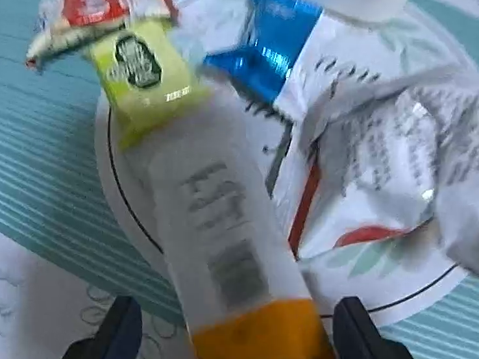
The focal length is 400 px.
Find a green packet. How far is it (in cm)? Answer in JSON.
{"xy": [150, 86], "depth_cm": 16.4}
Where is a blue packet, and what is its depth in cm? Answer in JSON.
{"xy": [280, 24], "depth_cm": 16.7}
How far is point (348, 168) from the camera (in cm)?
11.8
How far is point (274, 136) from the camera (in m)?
0.171
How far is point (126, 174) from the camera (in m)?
0.166
